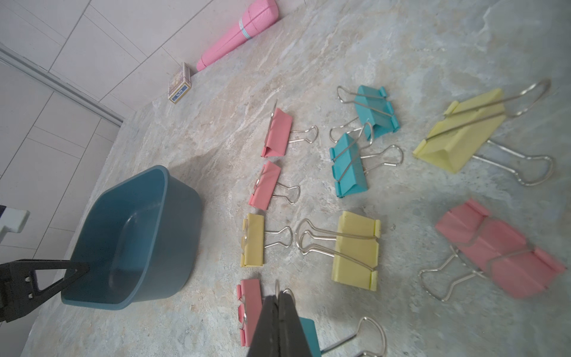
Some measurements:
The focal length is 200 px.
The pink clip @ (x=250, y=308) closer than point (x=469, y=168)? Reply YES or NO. NO
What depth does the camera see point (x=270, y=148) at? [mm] ~253 mm
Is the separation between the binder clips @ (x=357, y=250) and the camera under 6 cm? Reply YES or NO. NO
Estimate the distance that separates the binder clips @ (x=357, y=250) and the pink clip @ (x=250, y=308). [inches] ~4 in
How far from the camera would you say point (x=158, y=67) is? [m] ~0.53 m
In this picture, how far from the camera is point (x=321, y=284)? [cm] ~17 cm
